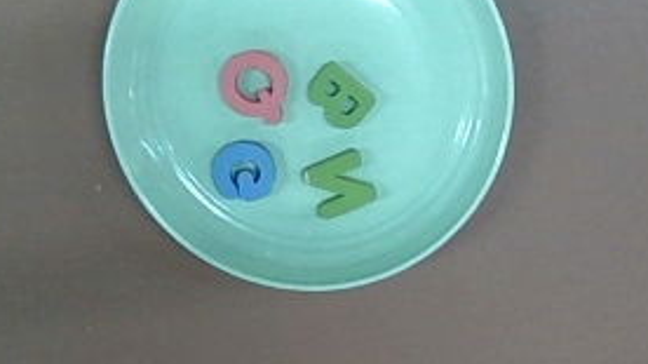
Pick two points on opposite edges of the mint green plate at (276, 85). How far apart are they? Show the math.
Physical size: about 19.7 cm
Endpoints: (104, 85), (513, 85)
Size in the image = 513 - 104 = 409 px
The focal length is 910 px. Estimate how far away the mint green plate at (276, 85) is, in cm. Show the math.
Distance = focal length * physical size / size in the image = 910 * 19.7 / 409 = 43.8 cm
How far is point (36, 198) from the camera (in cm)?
47.1
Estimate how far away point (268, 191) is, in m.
0.470
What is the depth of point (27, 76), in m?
0.452
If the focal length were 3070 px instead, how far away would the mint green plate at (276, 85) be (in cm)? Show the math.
Distance = focal length * physical size / size in the image = 3070 * 19.7 / 409 = 147.9 cm
